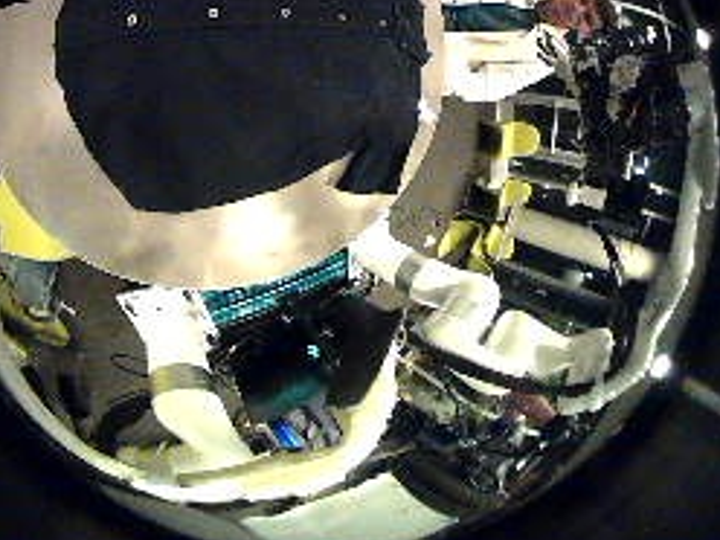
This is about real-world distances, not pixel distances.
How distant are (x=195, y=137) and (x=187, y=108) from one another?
0.105ft

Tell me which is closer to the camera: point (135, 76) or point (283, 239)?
point (135, 76)

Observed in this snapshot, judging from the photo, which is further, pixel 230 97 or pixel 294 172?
pixel 294 172

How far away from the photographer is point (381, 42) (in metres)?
0.22

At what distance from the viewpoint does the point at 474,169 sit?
269.8 cm

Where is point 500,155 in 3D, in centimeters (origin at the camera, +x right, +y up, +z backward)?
(187.4, 122.8, -233.6)

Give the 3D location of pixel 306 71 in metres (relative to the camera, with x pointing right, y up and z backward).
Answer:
(-0.059, 0.228, -0.180)

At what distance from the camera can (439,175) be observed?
2.05 m

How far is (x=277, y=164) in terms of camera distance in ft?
0.74

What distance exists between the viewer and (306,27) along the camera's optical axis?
0.14 m

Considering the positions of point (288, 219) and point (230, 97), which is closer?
point (230, 97)

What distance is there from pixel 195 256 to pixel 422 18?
1.950 feet

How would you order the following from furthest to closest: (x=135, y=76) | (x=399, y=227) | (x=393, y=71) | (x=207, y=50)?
(x=399, y=227), (x=393, y=71), (x=207, y=50), (x=135, y=76)

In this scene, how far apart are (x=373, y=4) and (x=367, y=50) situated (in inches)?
3.43

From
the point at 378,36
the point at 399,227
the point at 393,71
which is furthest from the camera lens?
the point at 399,227

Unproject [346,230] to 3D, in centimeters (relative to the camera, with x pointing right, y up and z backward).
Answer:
(-2.3, 6.9, -39.9)

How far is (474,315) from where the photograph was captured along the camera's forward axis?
1.263ft

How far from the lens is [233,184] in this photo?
20.6 centimetres

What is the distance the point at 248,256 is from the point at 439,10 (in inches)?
26.17

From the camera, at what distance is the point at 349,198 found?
14.24 inches

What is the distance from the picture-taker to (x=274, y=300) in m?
0.46

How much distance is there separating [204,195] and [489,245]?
12.446 ft

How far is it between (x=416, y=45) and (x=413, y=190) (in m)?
1.63
